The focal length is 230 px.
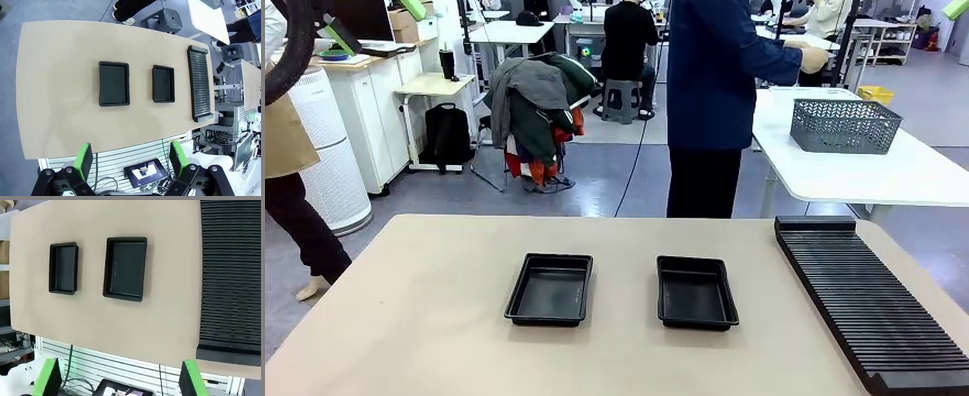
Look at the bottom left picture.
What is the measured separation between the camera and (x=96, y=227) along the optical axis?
0.743 m

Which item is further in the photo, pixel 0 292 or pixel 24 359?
pixel 24 359

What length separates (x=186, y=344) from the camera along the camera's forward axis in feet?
2.045

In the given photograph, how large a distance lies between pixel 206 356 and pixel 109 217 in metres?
0.526

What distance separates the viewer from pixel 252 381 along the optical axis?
1320mm

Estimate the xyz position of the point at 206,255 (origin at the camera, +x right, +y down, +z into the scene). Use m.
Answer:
(0.202, -0.112, 0.560)

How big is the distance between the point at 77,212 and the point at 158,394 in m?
0.767

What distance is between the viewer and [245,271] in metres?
0.516

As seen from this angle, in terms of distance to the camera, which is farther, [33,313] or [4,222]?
[4,222]

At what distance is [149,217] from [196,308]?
0.302m

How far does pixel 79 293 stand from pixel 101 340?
19.0 centimetres

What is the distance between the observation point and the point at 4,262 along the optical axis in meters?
1.981

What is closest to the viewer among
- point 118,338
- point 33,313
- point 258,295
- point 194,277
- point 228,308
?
point 258,295

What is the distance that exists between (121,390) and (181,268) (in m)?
0.563

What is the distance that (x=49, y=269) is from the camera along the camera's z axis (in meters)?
0.828

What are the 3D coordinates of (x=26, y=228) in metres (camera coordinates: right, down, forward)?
(-0.487, -0.329, 0.936)

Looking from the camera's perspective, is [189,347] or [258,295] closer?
[258,295]

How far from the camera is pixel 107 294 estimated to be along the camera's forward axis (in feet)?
2.319

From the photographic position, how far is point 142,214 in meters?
0.659

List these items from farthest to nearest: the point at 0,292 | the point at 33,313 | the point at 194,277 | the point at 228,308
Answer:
the point at 0,292, the point at 33,313, the point at 194,277, the point at 228,308

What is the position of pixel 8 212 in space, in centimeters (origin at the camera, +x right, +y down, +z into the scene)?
(-139.2, -99.3, 218.0)

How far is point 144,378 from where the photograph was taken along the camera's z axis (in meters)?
0.852

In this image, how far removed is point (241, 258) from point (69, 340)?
2.210 feet
